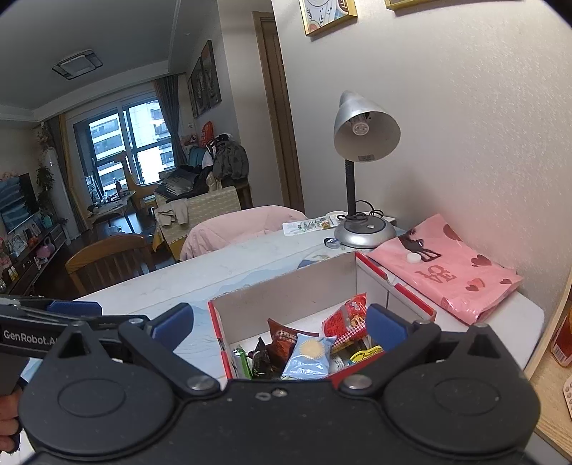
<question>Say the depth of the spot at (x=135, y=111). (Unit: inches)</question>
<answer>154.5 inches</answer>
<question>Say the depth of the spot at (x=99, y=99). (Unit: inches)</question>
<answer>137.6 inches</answer>
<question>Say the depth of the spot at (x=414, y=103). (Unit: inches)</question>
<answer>23.2 inches</answer>
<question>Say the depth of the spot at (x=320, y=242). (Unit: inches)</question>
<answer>30.3 inches</answer>
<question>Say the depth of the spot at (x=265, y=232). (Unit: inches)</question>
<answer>37.0 inches</answer>
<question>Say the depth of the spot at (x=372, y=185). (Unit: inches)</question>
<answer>34.8 inches</answer>
